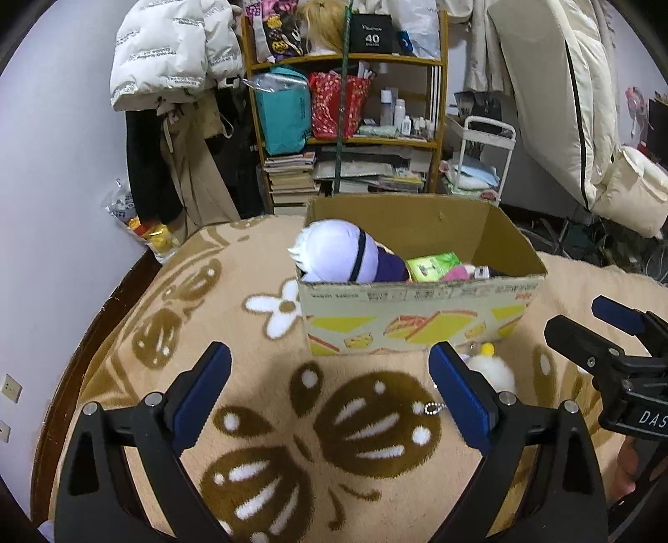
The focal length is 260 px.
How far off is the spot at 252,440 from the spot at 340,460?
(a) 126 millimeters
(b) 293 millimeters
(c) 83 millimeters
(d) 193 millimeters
(c) 83 millimeters
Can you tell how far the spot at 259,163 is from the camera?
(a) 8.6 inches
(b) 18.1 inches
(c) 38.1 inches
(c) 38.1 inches
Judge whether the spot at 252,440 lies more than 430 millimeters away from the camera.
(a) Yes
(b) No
(b) No
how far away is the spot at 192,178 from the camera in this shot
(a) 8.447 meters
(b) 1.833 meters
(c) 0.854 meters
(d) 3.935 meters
(c) 0.854 meters
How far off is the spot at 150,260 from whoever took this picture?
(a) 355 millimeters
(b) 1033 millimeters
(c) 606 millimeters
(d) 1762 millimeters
(b) 1033 millimeters
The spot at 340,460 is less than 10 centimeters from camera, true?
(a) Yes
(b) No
(b) No
